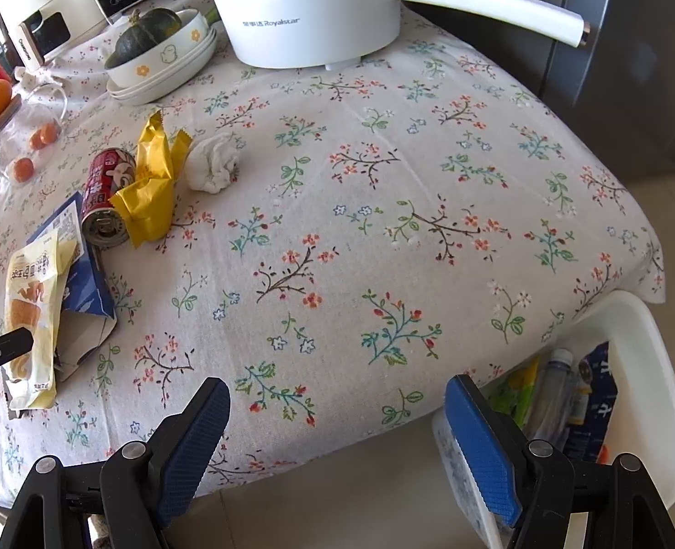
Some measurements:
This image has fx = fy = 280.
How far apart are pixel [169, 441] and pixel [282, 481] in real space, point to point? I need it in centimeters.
43.7 centimeters

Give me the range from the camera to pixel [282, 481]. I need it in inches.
16.3 inches

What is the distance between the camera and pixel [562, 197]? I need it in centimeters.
21.1 centimeters

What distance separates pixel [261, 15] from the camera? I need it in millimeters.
247 millimeters

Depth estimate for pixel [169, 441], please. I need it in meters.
0.069 meters

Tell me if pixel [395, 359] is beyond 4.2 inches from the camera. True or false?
true

